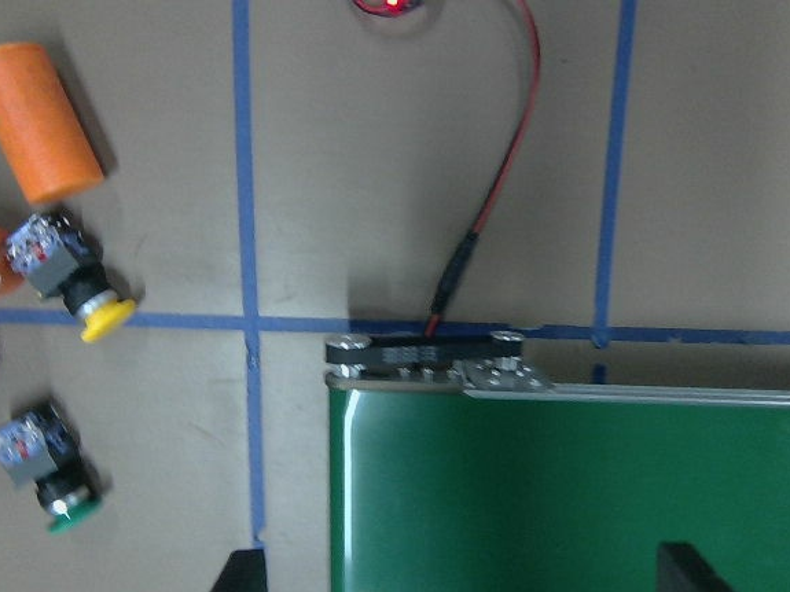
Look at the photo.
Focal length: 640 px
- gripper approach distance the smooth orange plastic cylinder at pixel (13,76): 21.7 cm.
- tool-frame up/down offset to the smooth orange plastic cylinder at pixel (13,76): Up 17.8 cm.
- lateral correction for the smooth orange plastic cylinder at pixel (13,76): Left.
